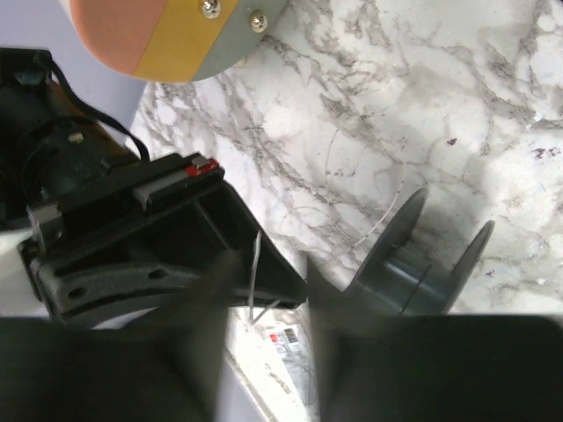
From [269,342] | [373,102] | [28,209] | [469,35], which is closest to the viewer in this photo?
[28,209]

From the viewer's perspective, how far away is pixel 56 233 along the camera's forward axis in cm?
13.7

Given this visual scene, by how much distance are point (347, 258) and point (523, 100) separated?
27.1 centimetres

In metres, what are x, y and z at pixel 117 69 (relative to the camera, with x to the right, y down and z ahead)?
(-0.175, -0.152, 0.358)

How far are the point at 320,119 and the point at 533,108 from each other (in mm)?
231

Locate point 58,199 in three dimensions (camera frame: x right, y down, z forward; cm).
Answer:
(-9.4, -0.7, 14.2)

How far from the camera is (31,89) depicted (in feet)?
0.64

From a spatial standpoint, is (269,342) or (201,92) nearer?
(201,92)

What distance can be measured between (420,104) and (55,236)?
0.37 meters

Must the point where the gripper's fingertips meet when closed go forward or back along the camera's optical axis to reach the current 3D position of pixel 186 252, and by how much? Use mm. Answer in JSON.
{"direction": "forward", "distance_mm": 26}

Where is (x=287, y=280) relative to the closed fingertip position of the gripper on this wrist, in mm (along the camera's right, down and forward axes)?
(8, 17, 42)

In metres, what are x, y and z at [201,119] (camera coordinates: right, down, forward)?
(-0.140, -0.161, 0.578)

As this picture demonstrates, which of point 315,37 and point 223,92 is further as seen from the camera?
point 223,92

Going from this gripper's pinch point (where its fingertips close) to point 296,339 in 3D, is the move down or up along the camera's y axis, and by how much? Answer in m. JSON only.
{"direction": "down", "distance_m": 0.189}

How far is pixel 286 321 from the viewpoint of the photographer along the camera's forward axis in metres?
0.58

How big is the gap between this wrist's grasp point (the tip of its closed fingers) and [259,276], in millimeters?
40

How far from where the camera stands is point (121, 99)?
67.2cm

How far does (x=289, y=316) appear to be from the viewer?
57.1cm

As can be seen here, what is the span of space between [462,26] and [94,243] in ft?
1.25

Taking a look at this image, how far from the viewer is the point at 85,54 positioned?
557 mm

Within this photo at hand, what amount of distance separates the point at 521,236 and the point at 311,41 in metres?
0.33

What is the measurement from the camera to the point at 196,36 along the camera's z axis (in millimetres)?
376

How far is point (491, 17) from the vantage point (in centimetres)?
32.6

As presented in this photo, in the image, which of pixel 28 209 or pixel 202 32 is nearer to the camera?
pixel 28 209

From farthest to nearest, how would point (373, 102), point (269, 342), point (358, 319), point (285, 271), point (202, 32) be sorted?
point (269, 342) > point (373, 102) > point (202, 32) > point (285, 271) > point (358, 319)

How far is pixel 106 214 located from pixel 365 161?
338 millimetres

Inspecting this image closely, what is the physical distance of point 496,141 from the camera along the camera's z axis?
13.73 inches
